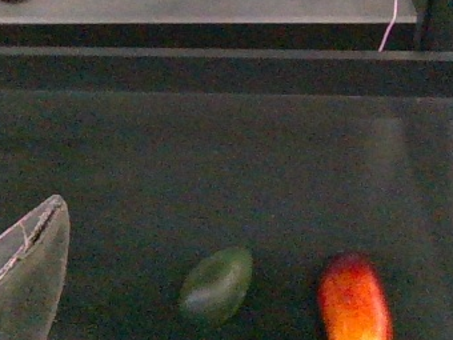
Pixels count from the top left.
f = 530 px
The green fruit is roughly 5.9 cm across.
